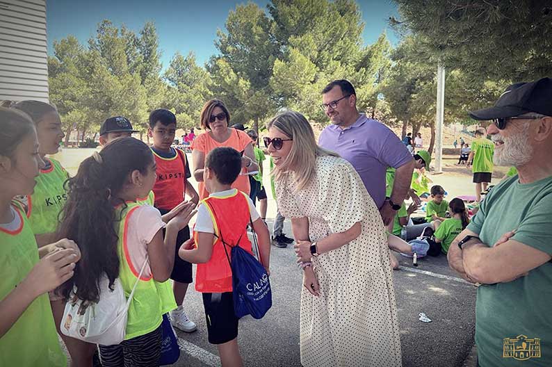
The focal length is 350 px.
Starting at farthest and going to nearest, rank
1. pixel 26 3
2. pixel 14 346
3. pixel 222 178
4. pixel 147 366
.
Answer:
pixel 26 3
pixel 222 178
pixel 147 366
pixel 14 346

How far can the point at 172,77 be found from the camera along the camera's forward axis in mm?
46500

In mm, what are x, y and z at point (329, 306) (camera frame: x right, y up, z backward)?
(329, -753, -2133)

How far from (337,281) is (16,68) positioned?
9180 mm

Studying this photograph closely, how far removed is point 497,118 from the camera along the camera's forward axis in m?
1.55

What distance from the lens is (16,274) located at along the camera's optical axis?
1338mm

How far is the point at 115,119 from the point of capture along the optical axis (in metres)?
3.40

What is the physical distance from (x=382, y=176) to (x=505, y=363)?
1.88 meters

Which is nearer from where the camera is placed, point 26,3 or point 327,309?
point 327,309

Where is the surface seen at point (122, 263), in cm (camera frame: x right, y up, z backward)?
(-80, -42, -183)

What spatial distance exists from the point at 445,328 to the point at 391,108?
22213mm

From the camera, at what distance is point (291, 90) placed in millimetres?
24969

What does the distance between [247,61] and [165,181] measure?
25.6 metres

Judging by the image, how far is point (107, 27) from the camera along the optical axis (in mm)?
34438

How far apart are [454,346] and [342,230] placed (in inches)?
71.2

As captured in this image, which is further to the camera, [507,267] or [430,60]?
[430,60]

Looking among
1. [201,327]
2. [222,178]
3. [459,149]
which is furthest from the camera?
[459,149]

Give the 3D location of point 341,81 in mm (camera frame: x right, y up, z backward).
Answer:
(603, 945, -3244)

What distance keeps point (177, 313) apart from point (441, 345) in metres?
2.35

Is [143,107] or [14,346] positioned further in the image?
[143,107]

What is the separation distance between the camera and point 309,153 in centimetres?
210

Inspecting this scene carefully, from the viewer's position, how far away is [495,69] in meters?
4.36

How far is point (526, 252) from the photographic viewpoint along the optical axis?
132 cm
